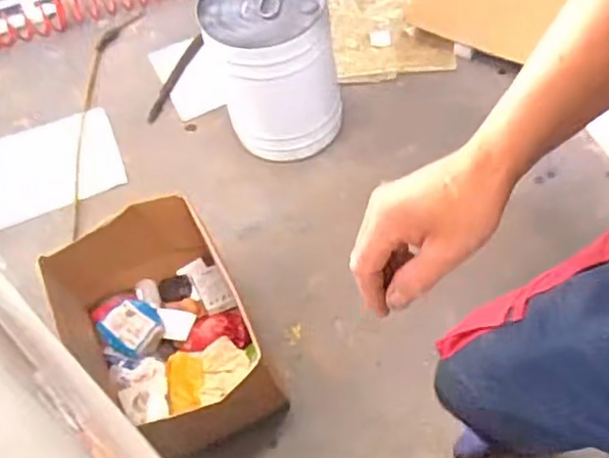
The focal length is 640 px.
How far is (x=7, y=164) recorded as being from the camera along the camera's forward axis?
1849 mm

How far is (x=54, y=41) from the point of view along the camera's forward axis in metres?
2.070

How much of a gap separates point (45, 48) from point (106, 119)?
1.009 feet

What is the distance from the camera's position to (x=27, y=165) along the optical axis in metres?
1.847

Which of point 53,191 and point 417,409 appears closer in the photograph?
point 417,409

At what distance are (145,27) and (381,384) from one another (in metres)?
1.359

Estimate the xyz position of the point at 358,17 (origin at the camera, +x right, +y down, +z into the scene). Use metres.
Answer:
(0.172, -0.654, 2.058)

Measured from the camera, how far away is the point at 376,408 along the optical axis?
50.72 inches

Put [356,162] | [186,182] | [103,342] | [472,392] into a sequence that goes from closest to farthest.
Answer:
1. [472,392]
2. [103,342]
3. [356,162]
4. [186,182]

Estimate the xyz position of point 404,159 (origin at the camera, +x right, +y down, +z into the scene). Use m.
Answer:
(0.263, -0.179, 1.684)

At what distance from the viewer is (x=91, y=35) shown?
207.4 cm

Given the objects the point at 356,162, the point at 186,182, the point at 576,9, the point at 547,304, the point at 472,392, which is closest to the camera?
the point at 576,9

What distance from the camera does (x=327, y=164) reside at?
169.3 centimetres

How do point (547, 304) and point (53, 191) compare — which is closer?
point (547, 304)

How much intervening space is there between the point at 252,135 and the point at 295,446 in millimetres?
782

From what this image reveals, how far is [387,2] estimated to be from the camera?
2.085 meters

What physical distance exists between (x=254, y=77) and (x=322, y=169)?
296 millimetres

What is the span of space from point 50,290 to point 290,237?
531 millimetres

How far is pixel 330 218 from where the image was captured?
1.577 meters

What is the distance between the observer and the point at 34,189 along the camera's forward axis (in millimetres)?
1789

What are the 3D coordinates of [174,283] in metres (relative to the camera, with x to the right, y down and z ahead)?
(-0.306, 0.132, 1.555)

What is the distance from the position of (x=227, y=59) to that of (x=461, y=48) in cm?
74.7

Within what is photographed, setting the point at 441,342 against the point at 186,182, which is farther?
the point at 186,182
